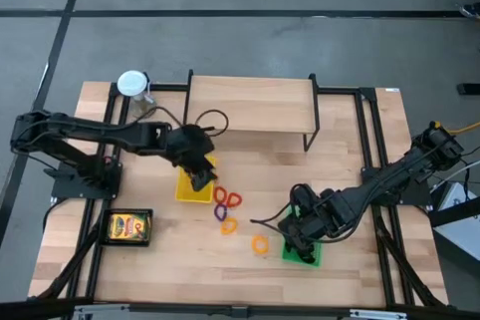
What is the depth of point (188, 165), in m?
0.841
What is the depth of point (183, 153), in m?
0.816
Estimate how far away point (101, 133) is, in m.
0.708
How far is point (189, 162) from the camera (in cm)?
83.5
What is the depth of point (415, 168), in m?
0.637
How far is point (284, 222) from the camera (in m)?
0.814
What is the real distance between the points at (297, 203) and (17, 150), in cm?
65.6
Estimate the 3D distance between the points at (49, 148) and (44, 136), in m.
0.085
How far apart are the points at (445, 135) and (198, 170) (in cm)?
56.8
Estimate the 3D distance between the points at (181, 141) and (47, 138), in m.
0.287
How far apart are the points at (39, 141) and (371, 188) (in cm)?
71.4
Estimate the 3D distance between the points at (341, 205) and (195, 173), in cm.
36.3
